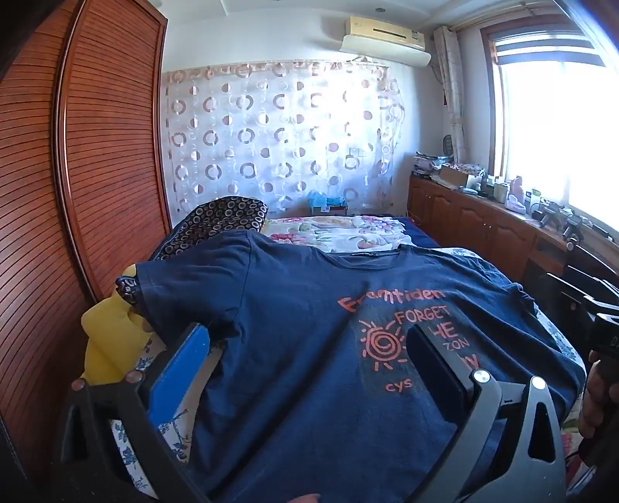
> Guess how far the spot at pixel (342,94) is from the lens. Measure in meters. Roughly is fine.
1.76 meters, roughly.
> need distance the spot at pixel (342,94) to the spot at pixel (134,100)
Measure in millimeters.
1716 millimeters or so.
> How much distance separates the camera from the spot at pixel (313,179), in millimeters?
It's roughly 2103 millimeters from the lens.
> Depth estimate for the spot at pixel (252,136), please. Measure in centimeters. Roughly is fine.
The spot at pixel (252,136) sits about 185 centimeters away.
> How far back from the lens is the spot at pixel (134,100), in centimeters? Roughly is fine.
Estimated at 68 centimeters.
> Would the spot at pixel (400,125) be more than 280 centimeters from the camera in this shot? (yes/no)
No
